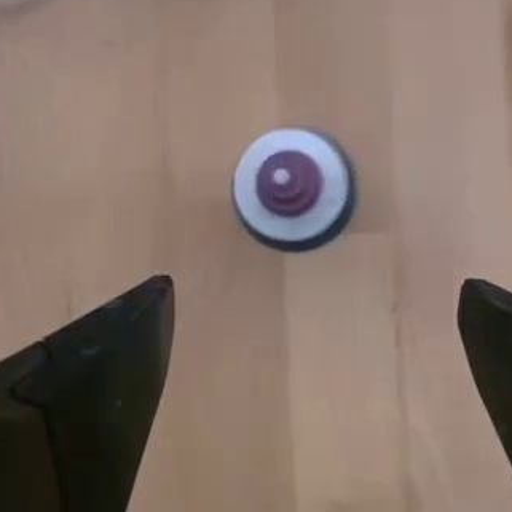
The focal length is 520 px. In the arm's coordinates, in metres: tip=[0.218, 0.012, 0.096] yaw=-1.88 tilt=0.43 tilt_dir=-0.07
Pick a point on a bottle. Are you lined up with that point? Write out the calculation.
Bottle: pixel (294, 190)
Spot straight below the gripper: (325, 282)
Gap right in the picture: about -0.006 m
Gap up in the picture: about 0.025 m
Picture right, in the arm's axes = (cos(yaw), sin(yaw)) = (cos(-1.88), sin(-1.88)) = (-0.304, -0.953)
Picture up, in the arm's axes = (-sin(yaw), cos(yaw)) = (0.953, -0.304)
Move = gap right * picture right + gap up * picture up = -0.006 * (-0.304, -0.953) + 0.025 * (0.953, -0.304) = (0.026, -0.002) m
Target = tip + move = (0.218, 0.012) + (0.026, -0.002) = (0.244, 0.010) m
Distance to move = sqrt(0.026^2 + (-0.002)^2) = 0.026 m
Lined up (within 0.02 m)? 0.026 >= 0.02, so no
